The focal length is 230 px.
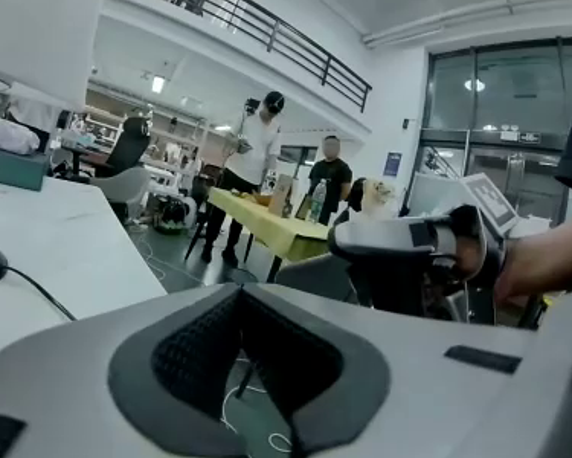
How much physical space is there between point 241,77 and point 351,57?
2.651 m

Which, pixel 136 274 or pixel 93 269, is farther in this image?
pixel 136 274

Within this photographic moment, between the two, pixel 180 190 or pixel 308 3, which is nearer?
pixel 180 190

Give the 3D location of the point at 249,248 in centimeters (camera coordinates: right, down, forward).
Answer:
(-43.9, 24.0, 282.9)

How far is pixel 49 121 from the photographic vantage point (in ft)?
3.286

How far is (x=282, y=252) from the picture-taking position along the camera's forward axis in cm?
118.6

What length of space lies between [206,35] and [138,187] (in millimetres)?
2532

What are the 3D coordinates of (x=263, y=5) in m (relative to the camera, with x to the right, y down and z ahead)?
(-0.201, -3.608, 2.666)

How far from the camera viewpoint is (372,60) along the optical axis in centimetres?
437.2

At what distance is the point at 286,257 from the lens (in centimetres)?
117.6

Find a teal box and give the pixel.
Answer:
(0, 167)

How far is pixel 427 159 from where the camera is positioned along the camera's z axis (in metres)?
3.929

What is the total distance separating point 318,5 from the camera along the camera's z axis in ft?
10.585

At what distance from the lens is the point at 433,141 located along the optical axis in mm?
3772

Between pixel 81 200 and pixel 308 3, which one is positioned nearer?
pixel 81 200

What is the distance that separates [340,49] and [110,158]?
4.650 metres

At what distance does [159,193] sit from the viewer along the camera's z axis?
2.563m

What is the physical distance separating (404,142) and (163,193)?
4.114m
